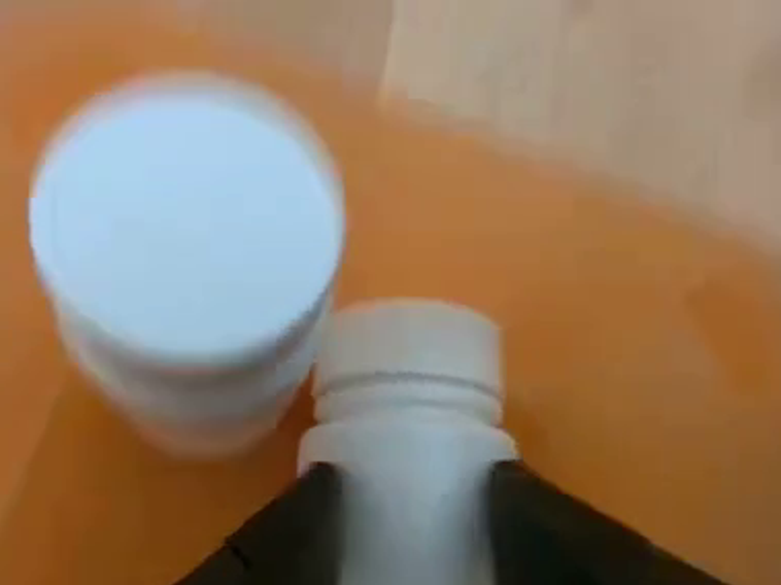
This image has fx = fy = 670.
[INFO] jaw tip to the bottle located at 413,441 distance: 2.1 cm
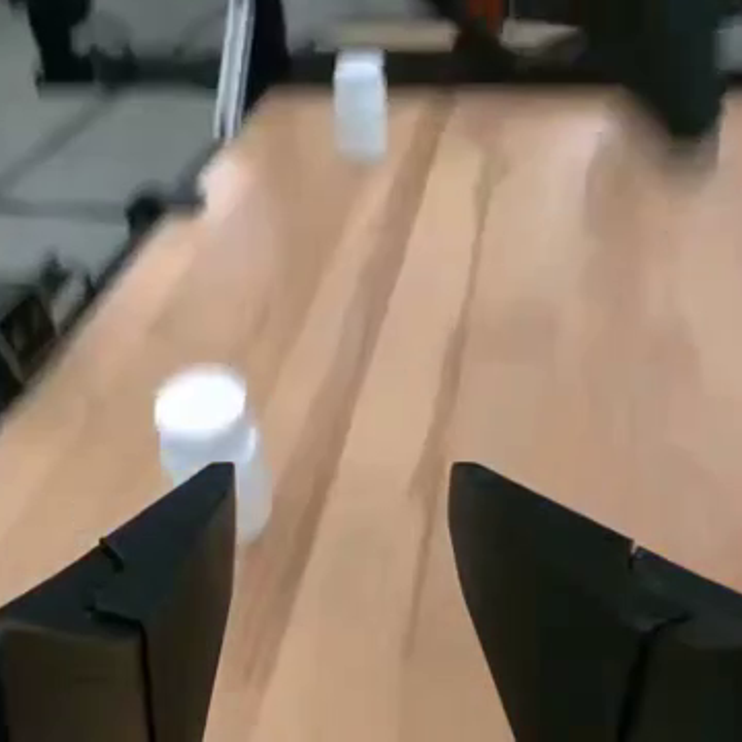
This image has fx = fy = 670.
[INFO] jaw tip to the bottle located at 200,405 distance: 14.5 cm
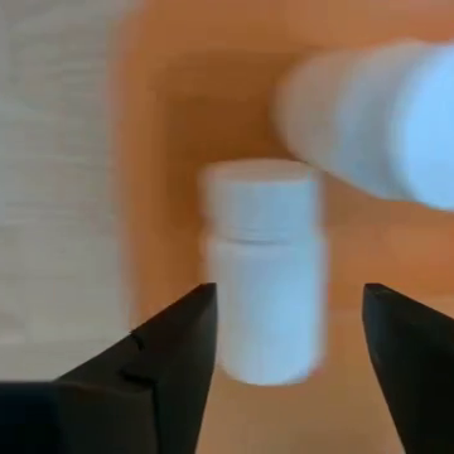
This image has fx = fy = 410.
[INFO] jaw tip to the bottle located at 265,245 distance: 2.0 cm
